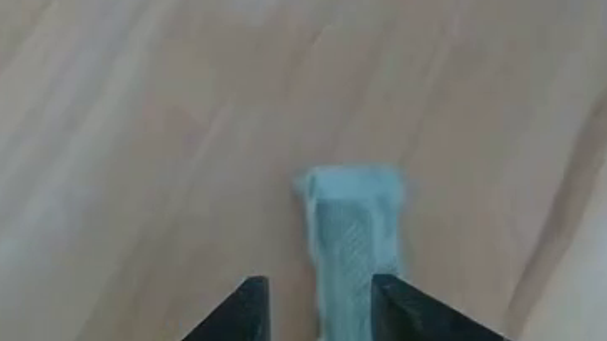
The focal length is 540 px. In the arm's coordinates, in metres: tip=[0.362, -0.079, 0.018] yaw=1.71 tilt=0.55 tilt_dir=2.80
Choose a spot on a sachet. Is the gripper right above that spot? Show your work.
Sachet: pixel (355, 249)
Spot straight below the gripper: (284, 288)
Error right in the image ≈ 0.016 m
Error up in the image ≈ 0.009 m
Image right, in the arm's axes = (cos(yaw), sin(yaw)) = (cos(1.71), sin(1.71)) = (-0.139, 0.990)
Image up, in the arm's axes = (-sin(yaw), cos(yaw)) = (-0.990, -0.139)
Move = error right * image right + error up * image up = 0.016 * (-0.139, 0.990) + 0.009 * (-0.990, -0.139) = (-0.011, 0.015) m
Target = tip + move = (0.362, -0.079) + (-0.011, 0.015) = (0.351, -0.064) m
Distance to move = sqrt((-0.011)^2 + 0.015^2) = 0.019 m
Lined up (within 0.02 m)? 0.019 < 0.02, so yes
